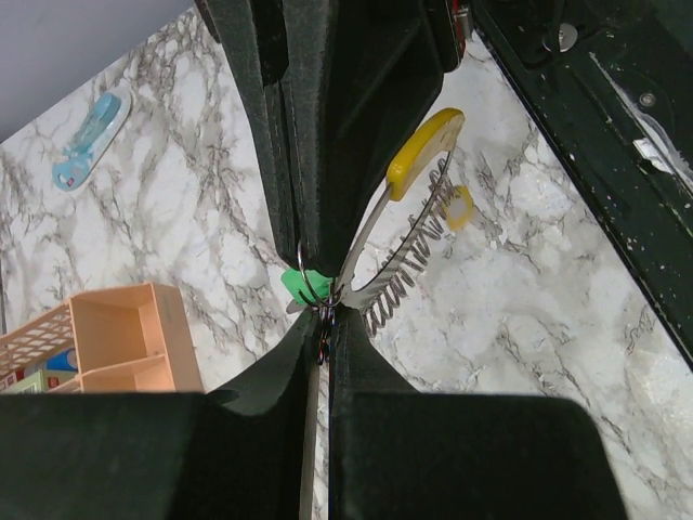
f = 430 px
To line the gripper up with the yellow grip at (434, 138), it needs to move 3.9 centimeters right.
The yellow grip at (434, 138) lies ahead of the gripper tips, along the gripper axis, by 5.4 centimeters.
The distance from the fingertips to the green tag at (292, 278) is 2.7 centimeters.
